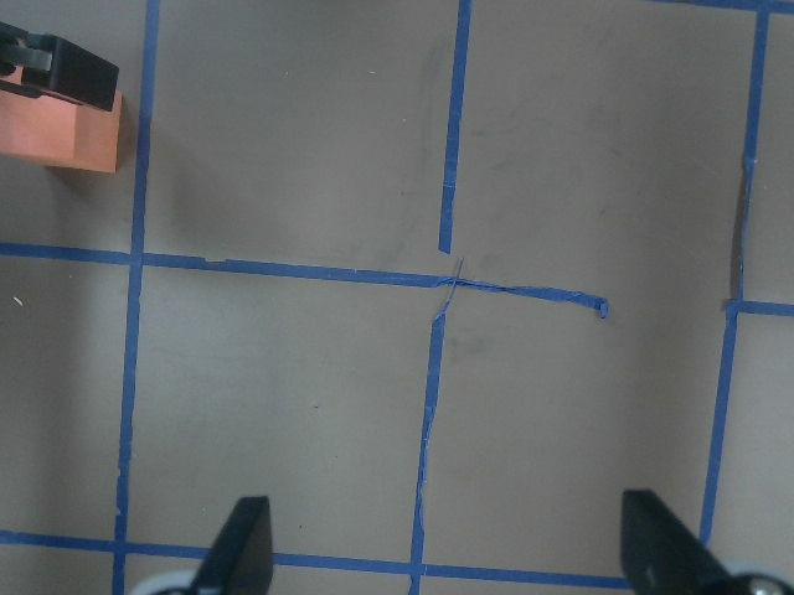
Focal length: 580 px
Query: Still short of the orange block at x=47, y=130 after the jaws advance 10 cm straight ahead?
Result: Yes.
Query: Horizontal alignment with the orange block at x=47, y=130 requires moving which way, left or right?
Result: Left.
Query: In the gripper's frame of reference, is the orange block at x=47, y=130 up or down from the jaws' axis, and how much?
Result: Up 14.8 cm.
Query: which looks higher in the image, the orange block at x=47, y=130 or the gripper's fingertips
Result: The orange block at x=47, y=130.
